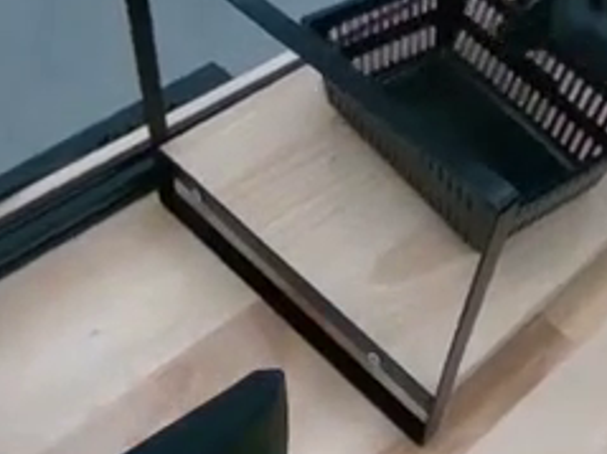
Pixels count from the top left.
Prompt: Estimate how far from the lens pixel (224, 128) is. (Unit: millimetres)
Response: 454

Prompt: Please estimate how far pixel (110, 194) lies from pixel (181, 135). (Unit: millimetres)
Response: 54

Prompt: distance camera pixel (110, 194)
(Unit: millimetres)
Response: 467

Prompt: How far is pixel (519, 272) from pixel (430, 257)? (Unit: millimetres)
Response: 45

